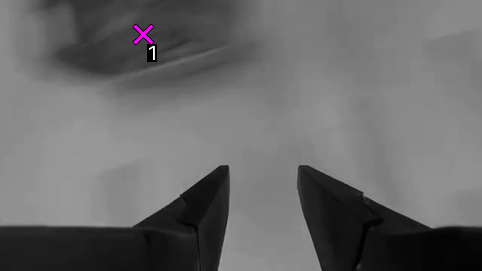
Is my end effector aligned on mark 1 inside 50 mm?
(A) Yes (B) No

(B)

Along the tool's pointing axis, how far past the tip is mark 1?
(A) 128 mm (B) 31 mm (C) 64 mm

(A)

